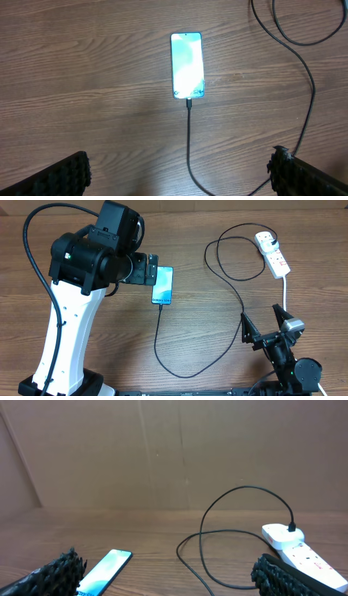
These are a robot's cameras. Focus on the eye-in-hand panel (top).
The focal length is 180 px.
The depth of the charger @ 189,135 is 43.5 centimeters.
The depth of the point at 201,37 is 42.6 centimeters.
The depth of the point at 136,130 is 43.2 centimeters.
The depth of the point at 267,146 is 44.2 centimeters.
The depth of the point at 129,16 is 42.8 centimeters.
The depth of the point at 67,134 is 42.7 centimeters.
